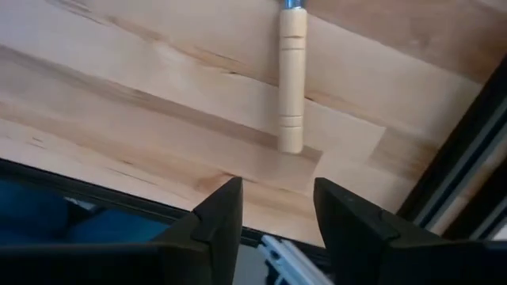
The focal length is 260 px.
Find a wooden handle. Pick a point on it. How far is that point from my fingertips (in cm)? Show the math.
Where the fingertips would meet: pixel (283, 185), depth ≈ 10.9 cm
Wooden handle: pixel (293, 16), depth ≈ 16.5 cm
Forward = object depth - fingertip depth = 16.5 - 10.9 = 5.6 cm
Right of the fingertips ≈ 1.2 cm
Down from the fingertips ≈ -10.0 cm
Straight-line distance = √(forward² + right² + down²) = √(5.6² + 1.2² + (-10.0)²) = 11.5 cm
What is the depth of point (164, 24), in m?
0.17
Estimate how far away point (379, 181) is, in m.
0.22
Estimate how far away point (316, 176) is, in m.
0.22
